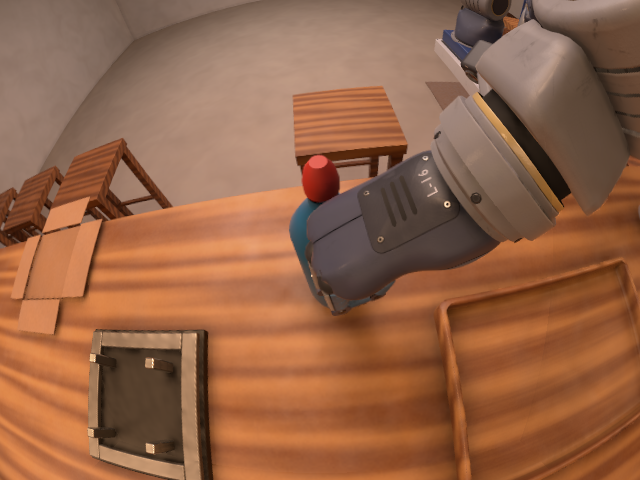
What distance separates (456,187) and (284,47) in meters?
3.544

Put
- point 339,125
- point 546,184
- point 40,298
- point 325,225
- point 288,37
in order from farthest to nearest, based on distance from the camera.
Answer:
point 288,37
point 339,125
point 40,298
point 325,225
point 546,184

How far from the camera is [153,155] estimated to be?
216.6 cm

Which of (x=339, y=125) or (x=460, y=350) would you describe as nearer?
(x=460, y=350)

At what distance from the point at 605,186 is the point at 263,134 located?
223.2 cm

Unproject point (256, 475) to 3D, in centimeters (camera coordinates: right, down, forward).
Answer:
(-6.5, 24.1, 23.2)

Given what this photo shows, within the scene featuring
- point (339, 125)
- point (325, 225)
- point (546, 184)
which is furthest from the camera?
point (339, 125)

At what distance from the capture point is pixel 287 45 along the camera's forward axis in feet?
9.468

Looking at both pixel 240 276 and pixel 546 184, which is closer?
pixel 546 184

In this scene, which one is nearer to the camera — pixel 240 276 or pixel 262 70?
pixel 240 276

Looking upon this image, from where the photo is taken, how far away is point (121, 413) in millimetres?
256

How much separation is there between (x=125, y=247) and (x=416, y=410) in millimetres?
443

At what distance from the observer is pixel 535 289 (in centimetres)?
27.9

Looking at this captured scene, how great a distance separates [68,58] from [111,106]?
5.005 ft

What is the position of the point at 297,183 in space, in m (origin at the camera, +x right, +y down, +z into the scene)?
(-0.141, -0.353, 1.828)

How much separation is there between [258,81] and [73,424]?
2.882 metres

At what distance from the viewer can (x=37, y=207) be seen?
43.99 inches

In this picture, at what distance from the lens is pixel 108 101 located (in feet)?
9.655

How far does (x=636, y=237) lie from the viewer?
11.80 inches

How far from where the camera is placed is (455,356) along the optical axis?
249mm

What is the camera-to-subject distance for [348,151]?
994 mm

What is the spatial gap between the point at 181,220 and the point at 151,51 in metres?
5.127

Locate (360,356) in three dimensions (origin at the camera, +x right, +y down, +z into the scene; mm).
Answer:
(42, 120, 287)
